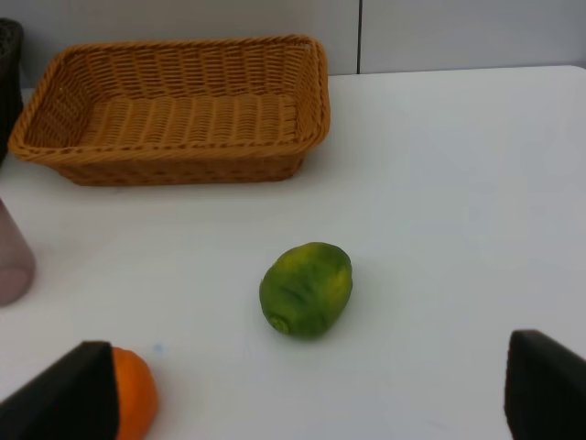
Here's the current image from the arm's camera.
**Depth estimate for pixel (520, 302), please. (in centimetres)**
43.5 centimetres

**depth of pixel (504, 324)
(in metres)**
0.424 metres

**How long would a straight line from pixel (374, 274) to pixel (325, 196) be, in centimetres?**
10.4 centimetres

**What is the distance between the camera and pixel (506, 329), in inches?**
16.5 inches

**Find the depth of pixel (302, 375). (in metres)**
0.408 metres

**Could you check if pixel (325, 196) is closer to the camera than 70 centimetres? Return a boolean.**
true

